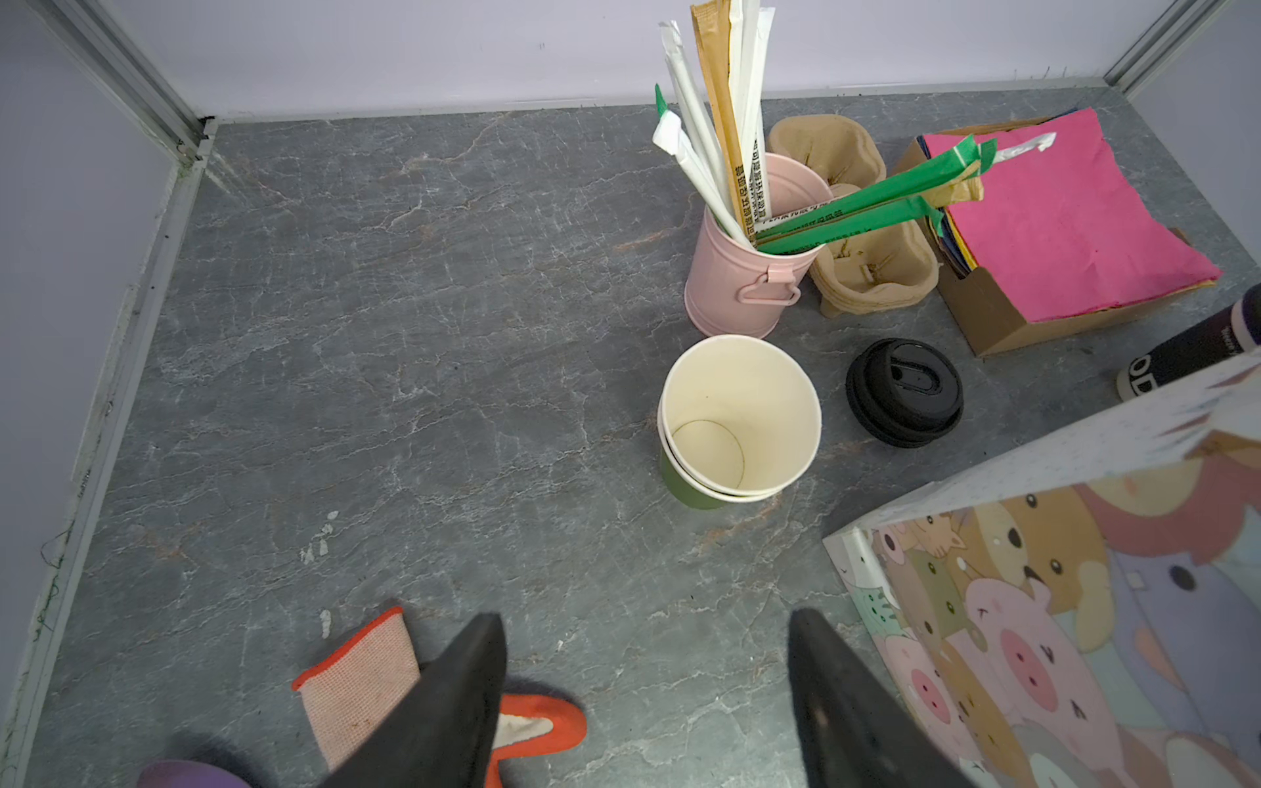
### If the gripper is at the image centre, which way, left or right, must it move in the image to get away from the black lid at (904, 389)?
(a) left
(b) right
a

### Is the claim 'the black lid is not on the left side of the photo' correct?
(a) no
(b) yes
b

